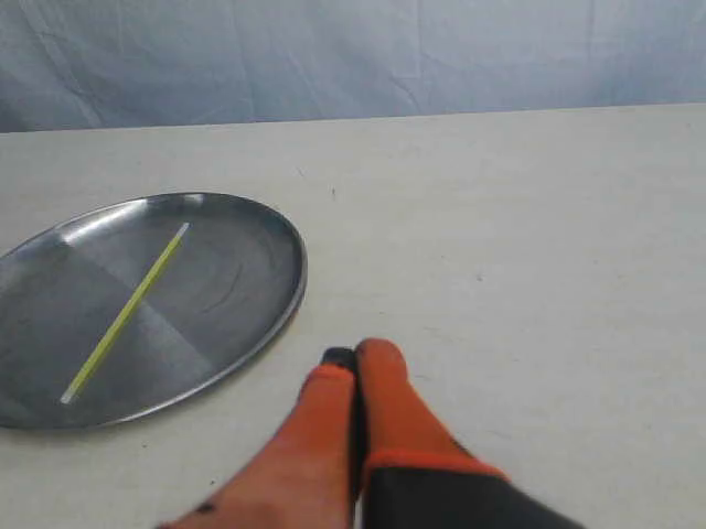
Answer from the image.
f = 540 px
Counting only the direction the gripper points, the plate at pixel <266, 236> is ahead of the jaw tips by 324 millimeters.
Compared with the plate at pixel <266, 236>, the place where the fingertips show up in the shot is lower.
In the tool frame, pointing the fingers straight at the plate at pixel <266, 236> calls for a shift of 69 millimeters to the left and 80 millimeters down.
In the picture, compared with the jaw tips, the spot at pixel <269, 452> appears lower.
